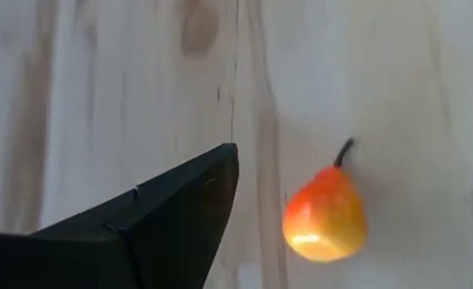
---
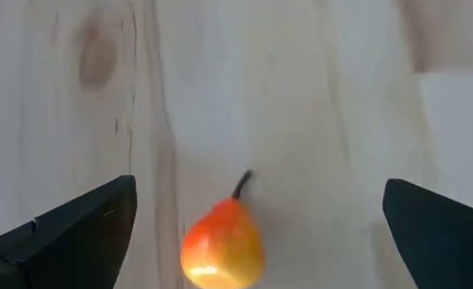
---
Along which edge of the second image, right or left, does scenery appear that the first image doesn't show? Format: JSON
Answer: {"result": "right"}
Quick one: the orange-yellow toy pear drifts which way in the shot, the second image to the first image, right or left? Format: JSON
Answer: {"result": "right"}
